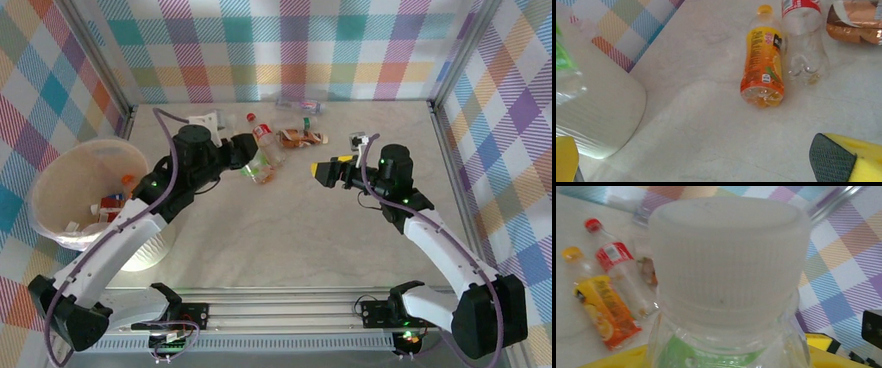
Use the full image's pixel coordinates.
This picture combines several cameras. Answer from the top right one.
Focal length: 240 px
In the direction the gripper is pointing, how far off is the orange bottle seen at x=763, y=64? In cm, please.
That'd be 24.8 cm.
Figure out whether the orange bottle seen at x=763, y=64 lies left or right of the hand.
Looks like right.
